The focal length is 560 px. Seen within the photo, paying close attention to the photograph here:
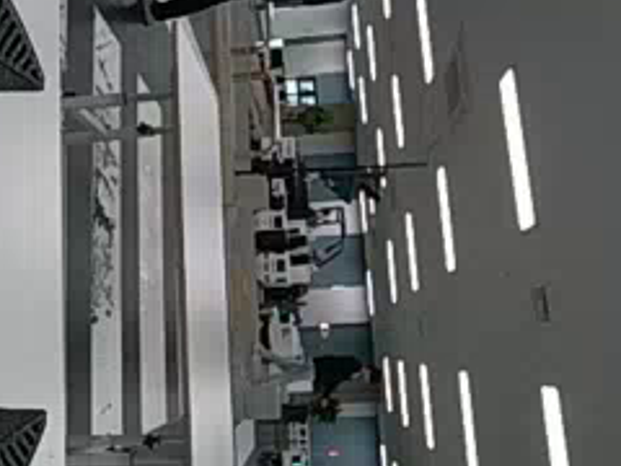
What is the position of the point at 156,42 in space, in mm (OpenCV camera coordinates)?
(-1140, -1405, 4071)

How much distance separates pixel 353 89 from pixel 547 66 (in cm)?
448.1

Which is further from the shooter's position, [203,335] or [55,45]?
[203,335]

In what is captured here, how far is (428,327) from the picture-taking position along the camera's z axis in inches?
301.59

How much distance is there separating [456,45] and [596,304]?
346.6 centimetres

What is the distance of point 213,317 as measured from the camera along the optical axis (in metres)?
1.549

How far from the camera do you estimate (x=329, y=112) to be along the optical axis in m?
8.340

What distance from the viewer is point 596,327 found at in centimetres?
356.1

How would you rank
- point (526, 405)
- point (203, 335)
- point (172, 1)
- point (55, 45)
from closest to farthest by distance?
point (55, 45) → point (203, 335) → point (172, 1) → point (526, 405)

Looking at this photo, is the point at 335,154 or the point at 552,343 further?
the point at 335,154

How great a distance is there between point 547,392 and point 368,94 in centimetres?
493.4

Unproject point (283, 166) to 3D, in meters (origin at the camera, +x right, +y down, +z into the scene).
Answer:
(-0.397, -0.912, 7.822)

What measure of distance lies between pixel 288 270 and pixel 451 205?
2843 mm

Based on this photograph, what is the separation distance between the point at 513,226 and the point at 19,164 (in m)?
4.726

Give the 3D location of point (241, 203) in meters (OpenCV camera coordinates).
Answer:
(-0.905, -0.385, 7.258)

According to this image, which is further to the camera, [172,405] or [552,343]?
[552,343]

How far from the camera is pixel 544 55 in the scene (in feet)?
13.528

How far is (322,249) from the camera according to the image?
8712 mm

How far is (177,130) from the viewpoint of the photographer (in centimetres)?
131.0

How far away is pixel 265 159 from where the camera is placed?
7.688 metres

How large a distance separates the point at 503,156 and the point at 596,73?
158.8cm

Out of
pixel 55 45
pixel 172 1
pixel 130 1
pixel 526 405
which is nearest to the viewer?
pixel 55 45

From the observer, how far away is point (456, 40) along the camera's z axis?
6.069 m
